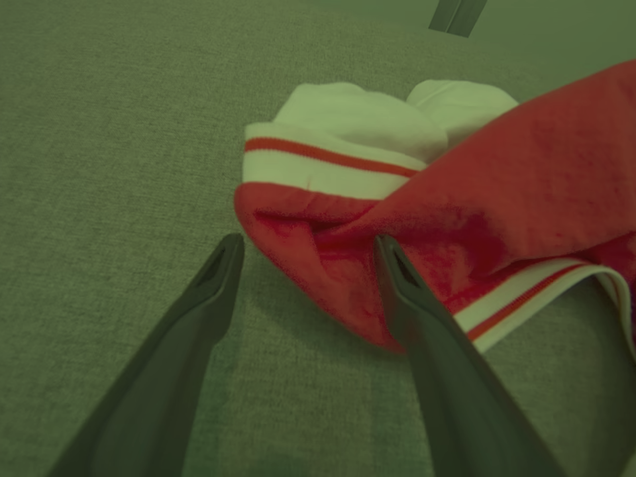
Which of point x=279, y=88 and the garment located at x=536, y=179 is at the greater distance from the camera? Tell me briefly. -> I'd go with point x=279, y=88.
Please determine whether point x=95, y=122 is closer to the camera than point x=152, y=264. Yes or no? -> no
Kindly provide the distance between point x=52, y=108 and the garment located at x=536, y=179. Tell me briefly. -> About 21.1 centimetres, straight-line.
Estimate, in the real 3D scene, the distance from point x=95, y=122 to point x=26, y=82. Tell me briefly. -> roughly 5.5 centimetres
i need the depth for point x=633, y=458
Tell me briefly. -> Its depth is about 11.1 centimetres.
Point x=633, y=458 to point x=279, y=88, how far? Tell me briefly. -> ~22.0 centimetres
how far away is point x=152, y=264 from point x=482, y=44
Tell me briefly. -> 32.2 centimetres
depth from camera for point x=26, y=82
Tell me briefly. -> The depth is 15.4 centimetres.
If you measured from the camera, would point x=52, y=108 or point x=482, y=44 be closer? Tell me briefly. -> Point x=52, y=108 is closest.
